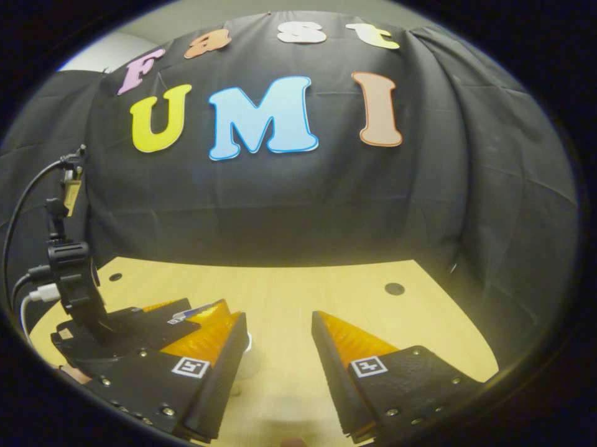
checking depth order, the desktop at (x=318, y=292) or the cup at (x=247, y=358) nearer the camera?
The cup
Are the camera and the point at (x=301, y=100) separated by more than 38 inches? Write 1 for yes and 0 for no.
0
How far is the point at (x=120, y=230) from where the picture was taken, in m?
0.629 meters
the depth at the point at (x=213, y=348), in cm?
8.2 centimeters
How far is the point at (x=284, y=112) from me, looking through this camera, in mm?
527 millimeters
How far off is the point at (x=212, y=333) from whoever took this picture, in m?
0.101 meters
